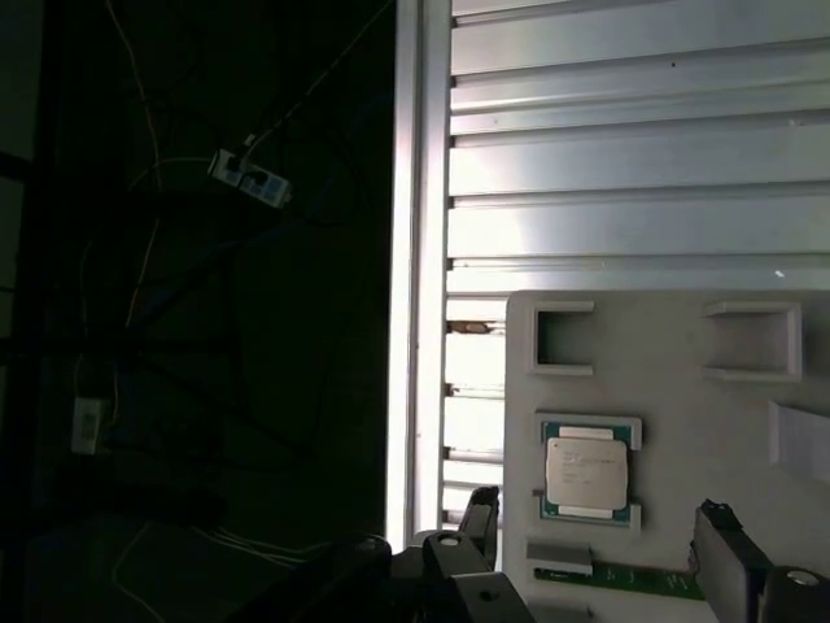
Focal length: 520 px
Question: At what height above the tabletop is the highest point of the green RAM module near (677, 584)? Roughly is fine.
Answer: Roughly 3 centimeters.

